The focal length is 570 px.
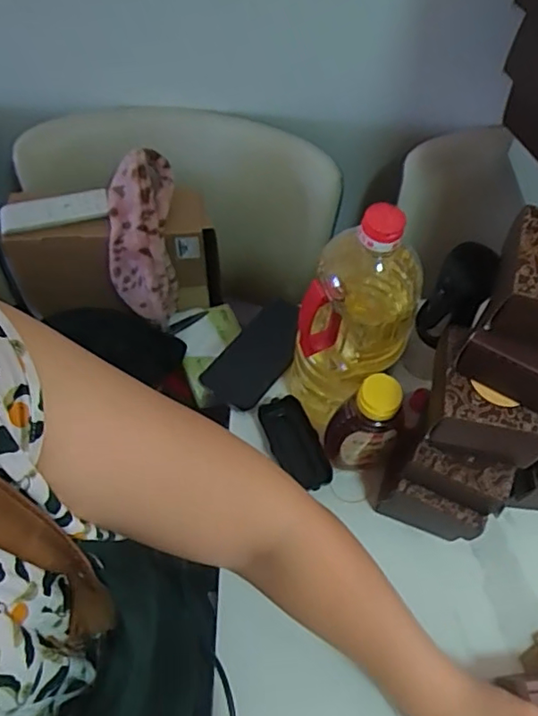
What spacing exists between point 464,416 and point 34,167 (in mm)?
710

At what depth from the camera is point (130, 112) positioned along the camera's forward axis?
2.613ft

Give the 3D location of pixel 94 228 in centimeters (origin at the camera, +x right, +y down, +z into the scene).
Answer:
(-22.6, -16.7, 74.0)

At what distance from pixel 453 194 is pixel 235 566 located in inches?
25.82

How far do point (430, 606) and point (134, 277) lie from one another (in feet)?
1.716

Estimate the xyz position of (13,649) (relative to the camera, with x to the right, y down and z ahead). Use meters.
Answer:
(-0.115, 0.132, 0.259)

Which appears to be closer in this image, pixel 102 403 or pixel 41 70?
pixel 102 403

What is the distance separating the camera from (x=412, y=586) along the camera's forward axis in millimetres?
587

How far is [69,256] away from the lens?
2.479 feet

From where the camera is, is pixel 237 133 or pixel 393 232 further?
pixel 237 133

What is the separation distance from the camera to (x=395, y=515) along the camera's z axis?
1.995 ft

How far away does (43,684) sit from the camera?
0.275m

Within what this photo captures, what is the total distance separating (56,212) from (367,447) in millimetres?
494

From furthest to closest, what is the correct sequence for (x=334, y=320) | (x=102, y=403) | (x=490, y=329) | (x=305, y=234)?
(x=305, y=234)
(x=334, y=320)
(x=490, y=329)
(x=102, y=403)

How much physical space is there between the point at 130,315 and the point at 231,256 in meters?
0.213

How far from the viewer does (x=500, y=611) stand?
57.6 centimetres

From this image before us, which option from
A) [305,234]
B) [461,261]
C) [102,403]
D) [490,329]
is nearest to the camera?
[102,403]

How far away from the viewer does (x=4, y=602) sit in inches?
10.40

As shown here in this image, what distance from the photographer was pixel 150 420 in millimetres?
328

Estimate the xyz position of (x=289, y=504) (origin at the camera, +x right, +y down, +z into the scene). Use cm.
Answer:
(1.4, 10.2, 39.6)

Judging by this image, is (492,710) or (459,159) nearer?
(492,710)

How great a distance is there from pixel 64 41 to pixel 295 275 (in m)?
0.467

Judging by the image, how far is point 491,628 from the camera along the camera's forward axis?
1.862 ft
